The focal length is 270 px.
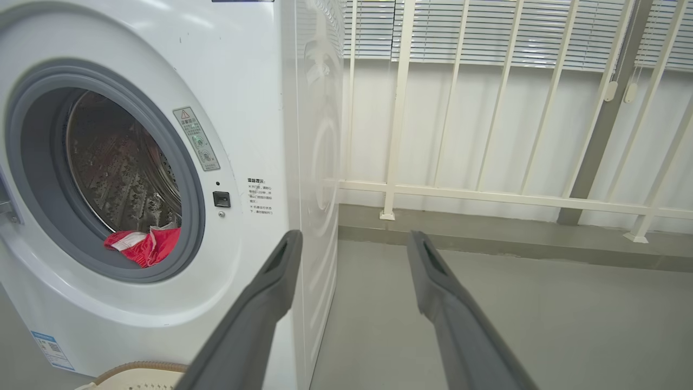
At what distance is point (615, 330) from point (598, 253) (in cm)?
44.0

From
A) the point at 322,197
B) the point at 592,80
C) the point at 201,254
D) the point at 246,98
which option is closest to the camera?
the point at 246,98

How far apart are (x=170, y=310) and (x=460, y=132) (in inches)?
45.61

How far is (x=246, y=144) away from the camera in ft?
0.988

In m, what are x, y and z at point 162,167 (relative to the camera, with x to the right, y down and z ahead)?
(-0.480, -0.072, 0.701)

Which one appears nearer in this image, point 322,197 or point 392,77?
point 322,197

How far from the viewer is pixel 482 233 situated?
113.5cm

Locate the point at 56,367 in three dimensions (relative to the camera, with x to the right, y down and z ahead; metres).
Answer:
(-0.644, 0.391, 0.552)

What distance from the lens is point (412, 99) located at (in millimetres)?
1121

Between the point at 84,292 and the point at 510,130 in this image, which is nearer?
the point at 84,292

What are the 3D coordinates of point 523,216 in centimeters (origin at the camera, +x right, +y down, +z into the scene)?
(88.5, 10.9, 126.8)

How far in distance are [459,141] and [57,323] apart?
1.339 metres

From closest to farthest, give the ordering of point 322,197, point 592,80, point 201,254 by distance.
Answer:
point 201,254
point 322,197
point 592,80

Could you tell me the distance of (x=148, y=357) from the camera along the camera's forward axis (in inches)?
18.11

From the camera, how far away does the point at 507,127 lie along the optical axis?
109.2 centimetres

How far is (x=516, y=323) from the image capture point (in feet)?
2.413

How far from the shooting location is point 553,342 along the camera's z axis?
66.7 cm

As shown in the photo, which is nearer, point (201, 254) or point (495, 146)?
point (201, 254)

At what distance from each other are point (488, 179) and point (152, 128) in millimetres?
1231

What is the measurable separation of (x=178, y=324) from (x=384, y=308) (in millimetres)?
542

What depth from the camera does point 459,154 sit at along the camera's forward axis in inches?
45.95

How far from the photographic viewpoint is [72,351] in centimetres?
49.9

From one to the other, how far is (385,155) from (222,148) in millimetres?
925
